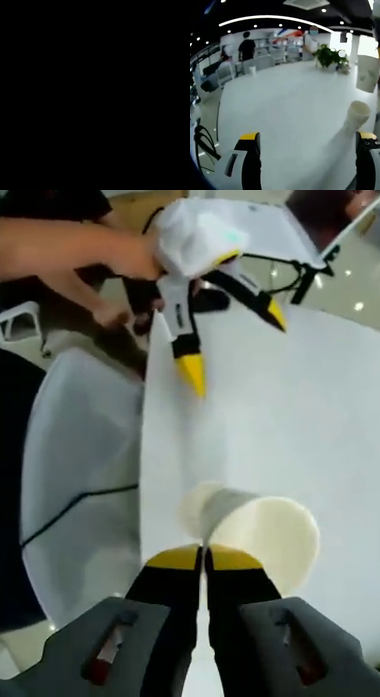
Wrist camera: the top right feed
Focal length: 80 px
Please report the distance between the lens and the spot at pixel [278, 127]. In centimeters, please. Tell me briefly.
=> That's 28.6 centimeters.
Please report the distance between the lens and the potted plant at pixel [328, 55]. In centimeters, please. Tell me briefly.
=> That's 68.8 centimeters.
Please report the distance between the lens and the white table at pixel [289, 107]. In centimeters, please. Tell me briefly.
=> That's 37.4 centimeters.
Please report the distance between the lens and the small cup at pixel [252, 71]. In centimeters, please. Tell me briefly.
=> That's 85.1 centimeters.
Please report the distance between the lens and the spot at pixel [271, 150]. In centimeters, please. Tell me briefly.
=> That's 21.2 centimeters.
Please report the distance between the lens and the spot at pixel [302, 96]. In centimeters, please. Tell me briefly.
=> That's 43.4 centimeters.
